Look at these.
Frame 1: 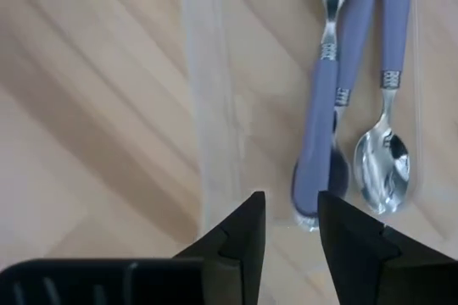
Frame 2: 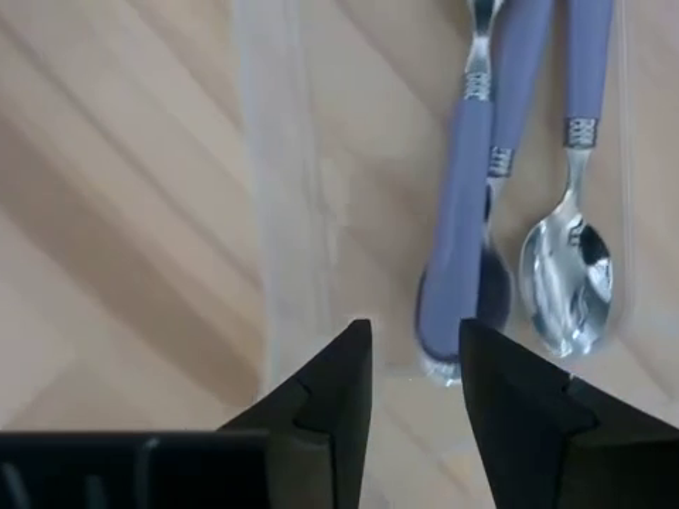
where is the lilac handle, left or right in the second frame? Right.
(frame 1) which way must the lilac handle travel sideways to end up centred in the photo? Left.
